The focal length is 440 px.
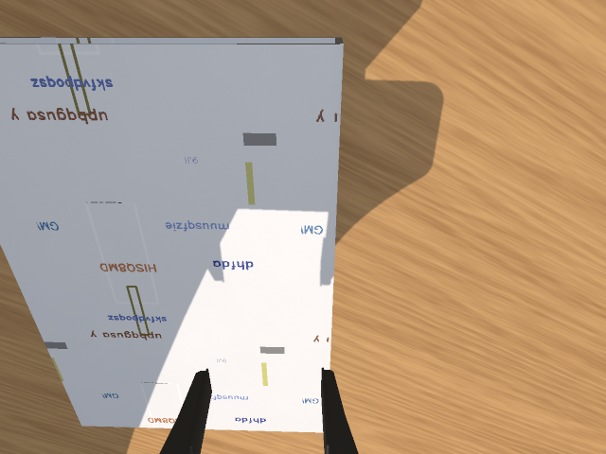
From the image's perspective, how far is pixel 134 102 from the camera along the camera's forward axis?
12.8cm

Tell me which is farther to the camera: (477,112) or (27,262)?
(27,262)

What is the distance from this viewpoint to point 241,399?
0.652 feet

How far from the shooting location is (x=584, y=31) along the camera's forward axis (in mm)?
124

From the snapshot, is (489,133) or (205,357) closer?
(489,133)

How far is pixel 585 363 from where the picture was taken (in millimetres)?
195

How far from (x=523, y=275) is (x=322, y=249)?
0.267 ft

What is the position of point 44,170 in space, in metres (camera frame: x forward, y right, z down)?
(0.141, -0.083, -0.018)

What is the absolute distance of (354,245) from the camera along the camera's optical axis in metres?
0.166

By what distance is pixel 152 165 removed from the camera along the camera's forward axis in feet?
0.454

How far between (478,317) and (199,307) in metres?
0.114

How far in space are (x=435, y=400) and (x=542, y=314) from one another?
0.220 feet

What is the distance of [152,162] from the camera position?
138 mm

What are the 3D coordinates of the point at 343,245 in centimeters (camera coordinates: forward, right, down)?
(16.6, 1.5, 0.7)

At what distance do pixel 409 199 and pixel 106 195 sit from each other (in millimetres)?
103

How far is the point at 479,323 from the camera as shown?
0.185 metres

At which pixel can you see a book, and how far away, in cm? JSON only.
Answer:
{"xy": [175, 219], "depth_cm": 14.9}

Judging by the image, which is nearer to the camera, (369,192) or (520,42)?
(520,42)
